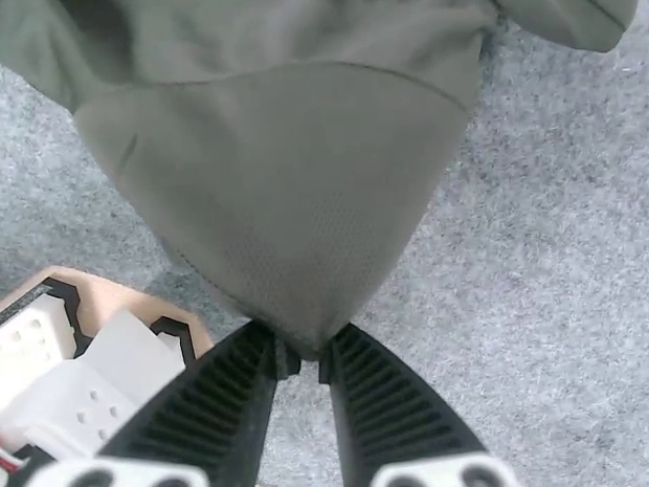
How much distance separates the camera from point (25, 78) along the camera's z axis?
0.568 feet

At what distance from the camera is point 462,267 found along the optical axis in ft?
0.767

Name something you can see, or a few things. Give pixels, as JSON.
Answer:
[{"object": "dark green shirt", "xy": [275, 169]}]

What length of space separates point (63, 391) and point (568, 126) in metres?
0.224

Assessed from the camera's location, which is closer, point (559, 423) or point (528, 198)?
point (528, 198)

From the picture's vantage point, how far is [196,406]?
0.303 ft

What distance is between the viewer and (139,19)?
0.577ft

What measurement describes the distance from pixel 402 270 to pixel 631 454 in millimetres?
202

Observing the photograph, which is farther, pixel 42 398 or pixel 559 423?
pixel 559 423

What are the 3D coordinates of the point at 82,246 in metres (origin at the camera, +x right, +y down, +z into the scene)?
(-0.108, 0.001, 0.214)

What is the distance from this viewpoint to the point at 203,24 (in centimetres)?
17.9

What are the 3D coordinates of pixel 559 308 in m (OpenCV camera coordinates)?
(0.125, 0.034, 0.248)

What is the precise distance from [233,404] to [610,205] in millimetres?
215

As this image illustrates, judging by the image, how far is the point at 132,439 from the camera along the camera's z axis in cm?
8.2

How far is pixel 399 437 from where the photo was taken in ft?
0.286

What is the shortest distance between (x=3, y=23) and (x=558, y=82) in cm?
22.0

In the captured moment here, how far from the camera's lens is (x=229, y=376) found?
0.337ft
